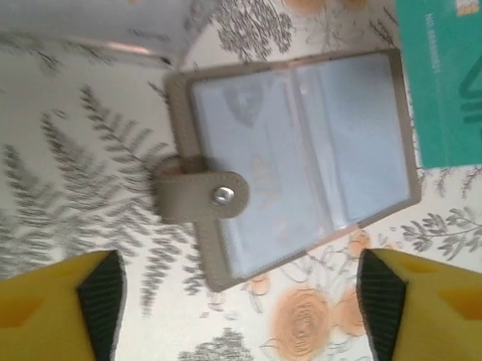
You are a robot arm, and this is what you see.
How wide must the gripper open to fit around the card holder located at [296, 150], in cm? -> 10.3 centimeters
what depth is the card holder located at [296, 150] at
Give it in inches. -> 8.1 inches
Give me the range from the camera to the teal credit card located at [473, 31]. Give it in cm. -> 16.8 centimeters
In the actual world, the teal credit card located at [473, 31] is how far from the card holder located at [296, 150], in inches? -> 3.8 inches
